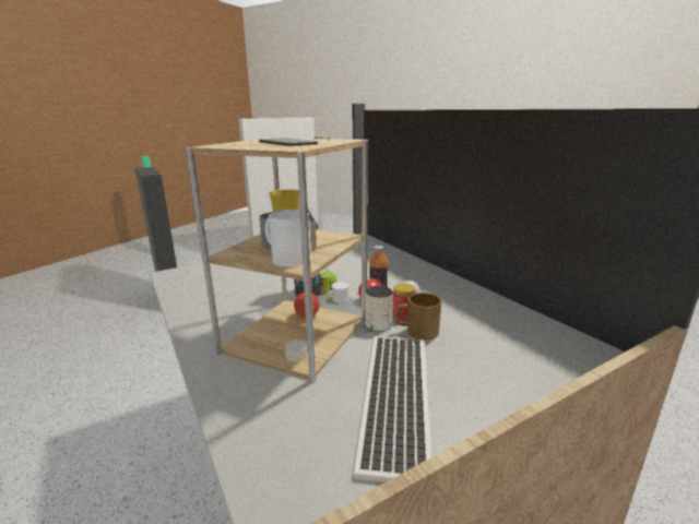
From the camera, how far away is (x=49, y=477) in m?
1.53

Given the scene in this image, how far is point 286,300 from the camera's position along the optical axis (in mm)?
1273

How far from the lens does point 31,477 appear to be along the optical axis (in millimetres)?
1529

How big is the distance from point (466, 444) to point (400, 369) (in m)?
0.34

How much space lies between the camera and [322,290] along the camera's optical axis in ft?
4.42

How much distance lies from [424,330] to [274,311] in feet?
1.46

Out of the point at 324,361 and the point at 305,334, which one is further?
the point at 305,334

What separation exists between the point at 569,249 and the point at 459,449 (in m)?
0.73

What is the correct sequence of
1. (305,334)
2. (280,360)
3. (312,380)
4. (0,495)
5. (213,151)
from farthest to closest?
(0,495), (305,334), (280,360), (312,380), (213,151)

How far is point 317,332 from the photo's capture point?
3.585 ft

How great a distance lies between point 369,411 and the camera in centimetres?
80.1

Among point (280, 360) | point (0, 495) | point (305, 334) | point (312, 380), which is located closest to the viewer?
point (312, 380)

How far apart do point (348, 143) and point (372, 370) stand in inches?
20.58

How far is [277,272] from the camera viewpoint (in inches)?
33.73

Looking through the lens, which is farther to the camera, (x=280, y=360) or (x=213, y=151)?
(x=280, y=360)

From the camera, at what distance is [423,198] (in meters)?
1.57

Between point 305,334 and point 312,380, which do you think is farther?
point 305,334

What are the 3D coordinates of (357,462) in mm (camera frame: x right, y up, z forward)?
(14, -342, 689)

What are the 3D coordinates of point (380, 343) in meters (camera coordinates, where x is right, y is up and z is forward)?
(0.080, -0.208, 1.032)

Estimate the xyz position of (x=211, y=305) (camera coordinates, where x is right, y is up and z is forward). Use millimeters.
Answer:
(-332, -104, 969)

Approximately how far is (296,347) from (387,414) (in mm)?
289

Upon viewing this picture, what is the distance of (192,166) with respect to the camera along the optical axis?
0.85m

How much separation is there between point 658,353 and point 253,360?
2.933 ft
